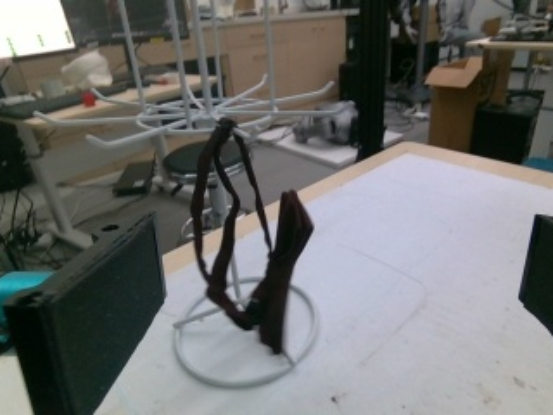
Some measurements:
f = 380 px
Along the camera's viewing axis, the strap at (x=253, y=248) is 0.481 meters out.
Of the surface at (x=360, y=344) and the surface at (x=470, y=127), nearest the camera position is the surface at (x=360, y=344).
The surface at (x=313, y=386) appears at a camera distance of 0.299 meters.
The surface at (x=413, y=388) sits 0.287 meters from the camera.
The picture puts the surface at (x=31, y=23) at a depth of 1.415 meters.
The camera depth at the surface at (x=427, y=99) is 3.677 meters.
